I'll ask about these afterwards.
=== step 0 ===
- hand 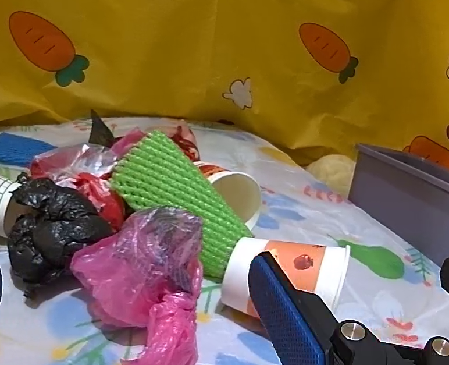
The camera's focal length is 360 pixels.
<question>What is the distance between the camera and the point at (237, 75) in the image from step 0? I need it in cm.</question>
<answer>Its depth is about 58.1 cm.</answer>
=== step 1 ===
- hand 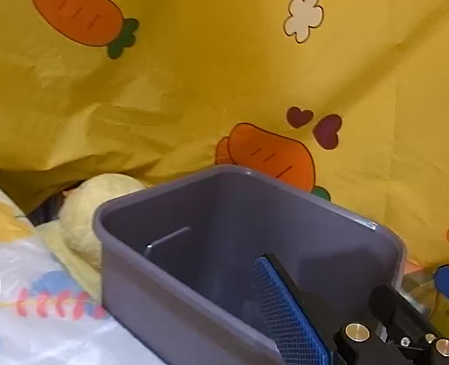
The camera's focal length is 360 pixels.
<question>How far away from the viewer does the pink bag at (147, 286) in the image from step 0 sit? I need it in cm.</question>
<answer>That's 19.1 cm.</answer>
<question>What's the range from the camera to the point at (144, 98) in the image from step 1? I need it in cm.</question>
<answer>About 54.2 cm from the camera.</answer>
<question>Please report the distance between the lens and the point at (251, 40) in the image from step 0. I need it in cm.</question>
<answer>That's 59.5 cm.</answer>
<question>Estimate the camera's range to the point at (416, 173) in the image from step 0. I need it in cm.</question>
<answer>Roughly 39.0 cm.</answer>
